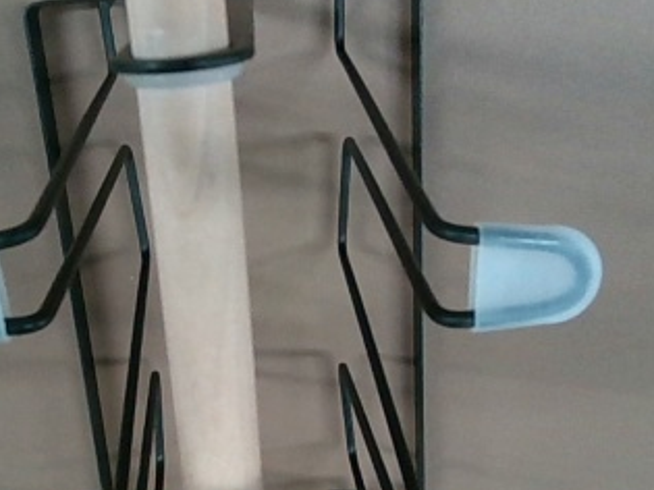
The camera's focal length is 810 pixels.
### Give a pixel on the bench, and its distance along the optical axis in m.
I can't see the bench here.

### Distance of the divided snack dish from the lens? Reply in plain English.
I can't tell, because I don't see any divided snack dish.

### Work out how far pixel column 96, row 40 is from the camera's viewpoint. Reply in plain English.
Pixel column 96, row 40 sits 0.270 meters from the camera.

